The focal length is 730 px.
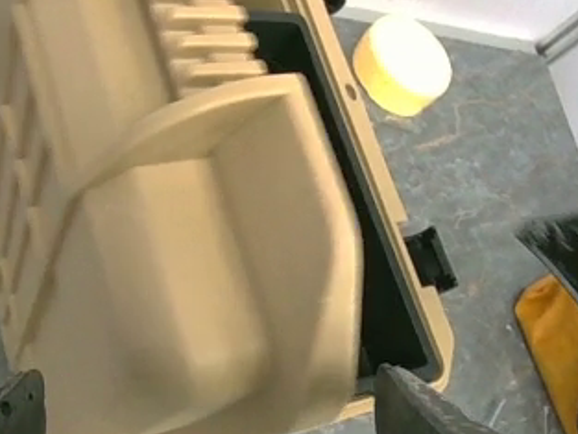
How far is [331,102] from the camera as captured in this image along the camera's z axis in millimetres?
526

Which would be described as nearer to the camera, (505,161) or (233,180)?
(233,180)

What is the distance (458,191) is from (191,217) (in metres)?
0.713

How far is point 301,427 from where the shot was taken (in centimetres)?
15.8

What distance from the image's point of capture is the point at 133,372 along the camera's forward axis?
6.24 inches

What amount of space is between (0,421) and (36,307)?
0.126 m

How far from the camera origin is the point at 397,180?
2.613 feet

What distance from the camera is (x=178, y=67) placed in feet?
0.537

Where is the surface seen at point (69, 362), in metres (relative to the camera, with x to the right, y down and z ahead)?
(-0.070, 0.046, 0.221)

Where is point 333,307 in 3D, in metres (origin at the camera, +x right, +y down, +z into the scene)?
(0.009, 0.018, 0.147)

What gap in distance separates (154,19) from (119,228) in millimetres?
49

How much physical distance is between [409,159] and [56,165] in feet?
2.220

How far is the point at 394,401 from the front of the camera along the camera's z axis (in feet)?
0.427

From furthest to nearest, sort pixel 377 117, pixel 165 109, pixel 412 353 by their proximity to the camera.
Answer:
pixel 377 117
pixel 412 353
pixel 165 109

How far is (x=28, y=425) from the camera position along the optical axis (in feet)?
0.421

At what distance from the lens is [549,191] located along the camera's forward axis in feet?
3.048

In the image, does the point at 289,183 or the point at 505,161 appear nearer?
the point at 289,183

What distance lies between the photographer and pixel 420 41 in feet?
2.781

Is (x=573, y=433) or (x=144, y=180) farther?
(x=573, y=433)

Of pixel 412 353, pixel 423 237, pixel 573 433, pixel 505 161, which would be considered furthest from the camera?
pixel 505 161

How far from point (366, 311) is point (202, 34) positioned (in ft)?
1.170

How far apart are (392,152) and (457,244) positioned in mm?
122

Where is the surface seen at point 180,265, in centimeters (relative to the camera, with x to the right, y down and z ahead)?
(-2.4, 1.0, 15.5)
